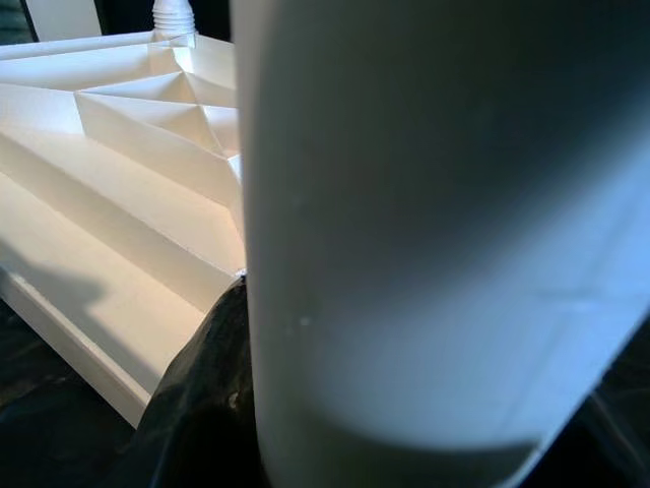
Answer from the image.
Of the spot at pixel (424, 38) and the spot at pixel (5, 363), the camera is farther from the spot at pixel (5, 363).
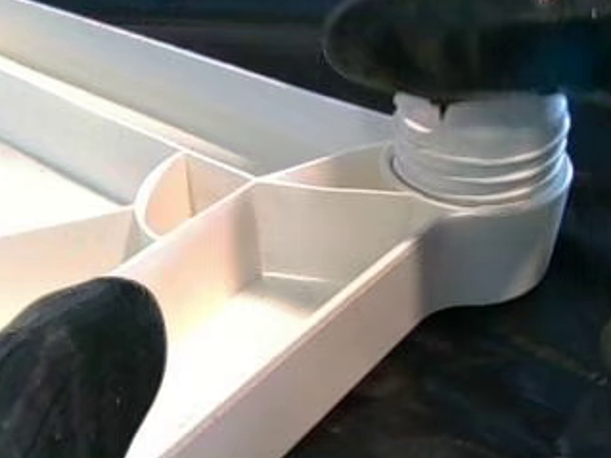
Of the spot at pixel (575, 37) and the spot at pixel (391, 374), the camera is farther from the spot at pixel (391, 374).
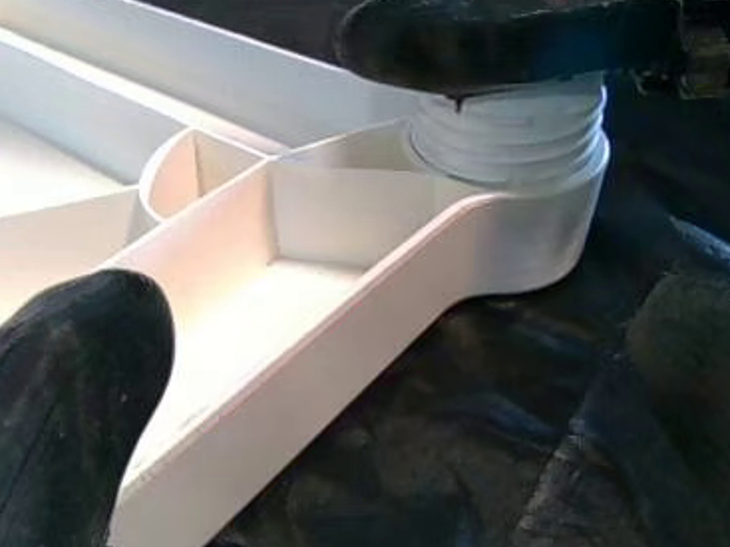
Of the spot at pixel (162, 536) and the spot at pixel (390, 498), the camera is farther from the spot at pixel (390, 498).
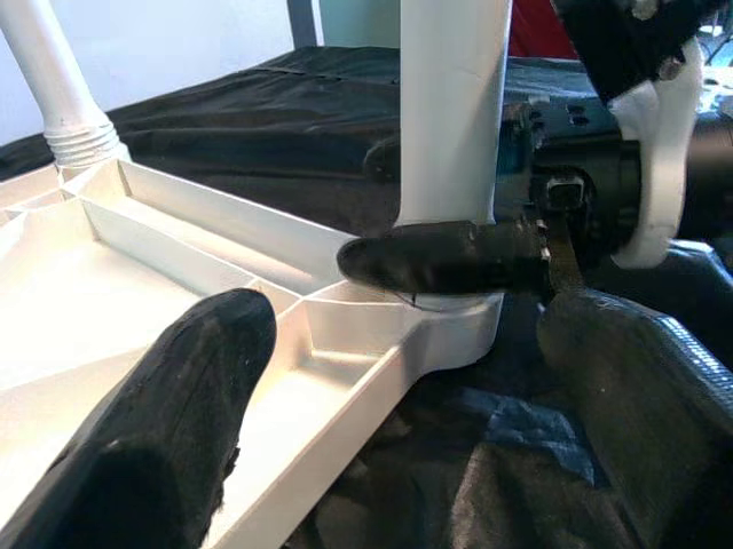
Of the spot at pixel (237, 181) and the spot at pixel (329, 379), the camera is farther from the spot at pixel (237, 181).
